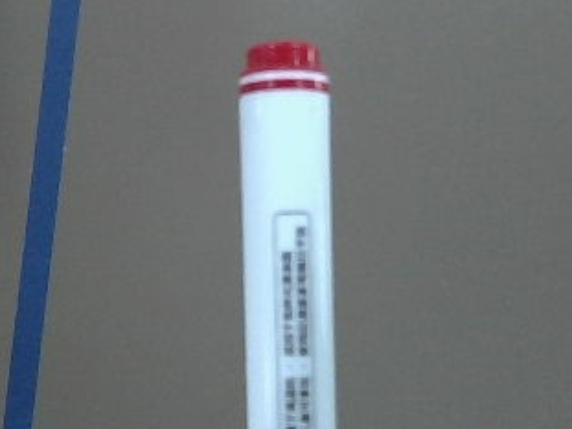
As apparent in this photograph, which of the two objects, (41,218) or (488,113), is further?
(488,113)

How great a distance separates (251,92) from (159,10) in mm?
182

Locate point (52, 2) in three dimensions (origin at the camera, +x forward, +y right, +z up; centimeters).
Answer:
(29.9, -8.3, 7.5)

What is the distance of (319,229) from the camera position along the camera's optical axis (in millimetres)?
135

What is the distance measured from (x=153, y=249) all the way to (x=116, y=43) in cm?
7.5

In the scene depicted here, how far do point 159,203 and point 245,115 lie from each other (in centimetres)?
17.2

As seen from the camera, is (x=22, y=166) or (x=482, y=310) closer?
(x=22, y=166)

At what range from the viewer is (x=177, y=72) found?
1.004 ft

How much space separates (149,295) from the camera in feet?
1.00

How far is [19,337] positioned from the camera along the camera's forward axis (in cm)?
29.7

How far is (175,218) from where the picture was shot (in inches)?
12.03

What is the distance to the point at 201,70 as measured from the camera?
30.7cm

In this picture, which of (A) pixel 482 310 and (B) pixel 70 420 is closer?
(B) pixel 70 420

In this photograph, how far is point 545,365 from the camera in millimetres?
327

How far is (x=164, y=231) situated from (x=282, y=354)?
0.18 metres

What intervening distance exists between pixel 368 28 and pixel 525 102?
0.07 meters

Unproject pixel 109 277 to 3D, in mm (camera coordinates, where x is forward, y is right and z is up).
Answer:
(302, -63, -22)

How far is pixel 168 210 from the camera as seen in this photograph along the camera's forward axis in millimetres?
305

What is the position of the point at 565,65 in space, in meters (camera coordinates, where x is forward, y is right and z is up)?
(0.329, 0.105, 0.056)

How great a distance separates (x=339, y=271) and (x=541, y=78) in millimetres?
106

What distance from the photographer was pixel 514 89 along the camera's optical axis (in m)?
0.33
